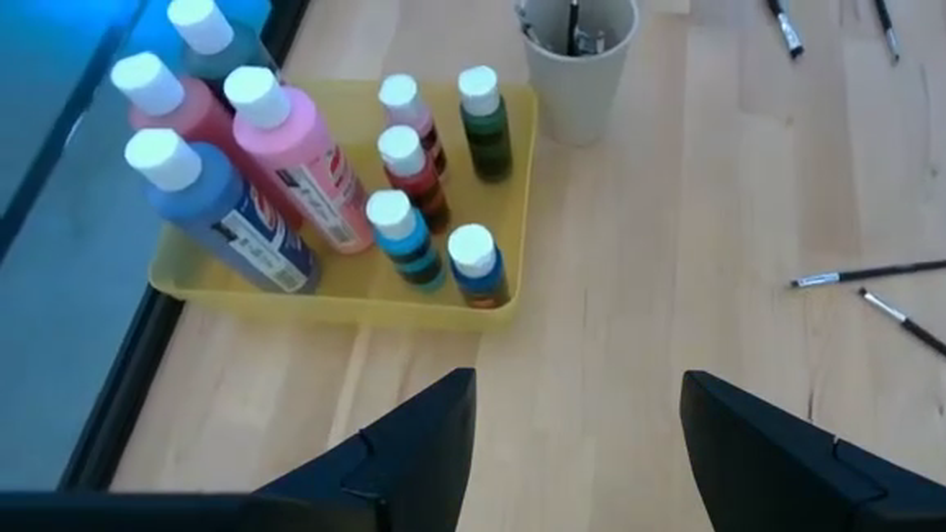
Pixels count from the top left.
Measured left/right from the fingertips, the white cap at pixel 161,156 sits 20.1 centimeters to the left.
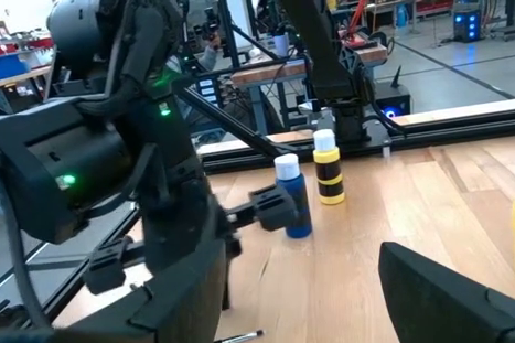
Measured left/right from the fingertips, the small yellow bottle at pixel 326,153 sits 5.8 centimeters to the right.
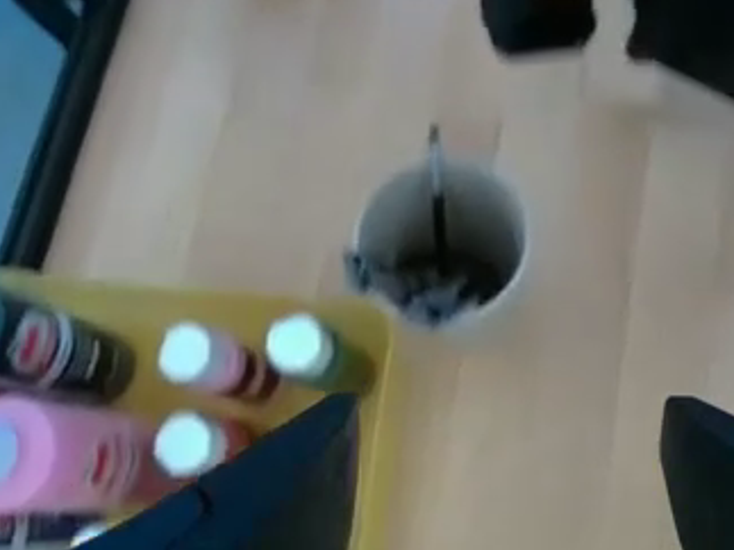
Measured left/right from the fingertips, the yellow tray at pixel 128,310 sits 20.6 centimeters to the left.
